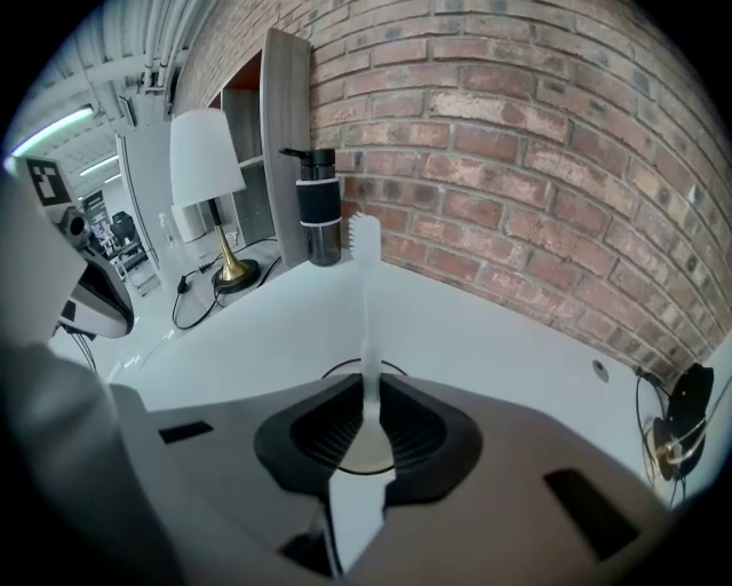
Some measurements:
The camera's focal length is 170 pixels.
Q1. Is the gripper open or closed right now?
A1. It is closed around an object.

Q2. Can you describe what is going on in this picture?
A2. A gripper is holding a white brush upright over a white table beside a brick wall. A lamp with a white shade, a dark bottle and a grey shelf unit stand toward the back, and some cables and dark items are on the right. An indoor space with ceiling lights is visible on the far left.

Q3. What distance is the white toothbrush at 366,286 from the camera at?
A3. 35.6 centimeters, roughly.

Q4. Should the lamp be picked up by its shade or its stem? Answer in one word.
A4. Stem

